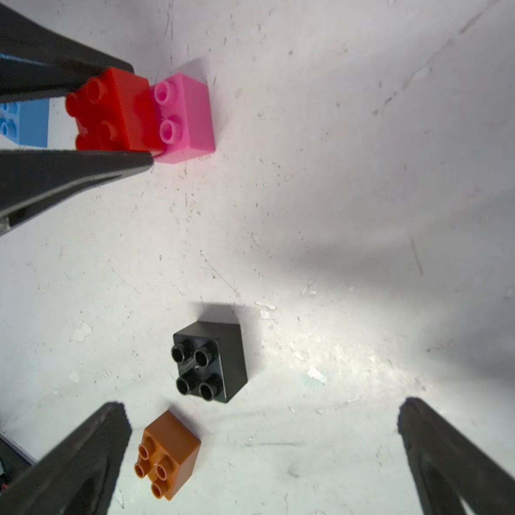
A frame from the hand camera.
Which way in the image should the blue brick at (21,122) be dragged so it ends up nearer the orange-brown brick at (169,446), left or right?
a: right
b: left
a
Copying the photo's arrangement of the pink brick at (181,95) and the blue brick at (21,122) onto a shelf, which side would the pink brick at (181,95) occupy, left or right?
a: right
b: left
a
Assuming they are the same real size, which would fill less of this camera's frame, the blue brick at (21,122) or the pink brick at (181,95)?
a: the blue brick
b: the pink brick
a
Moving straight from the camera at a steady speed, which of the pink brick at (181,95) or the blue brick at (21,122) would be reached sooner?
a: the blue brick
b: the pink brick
b
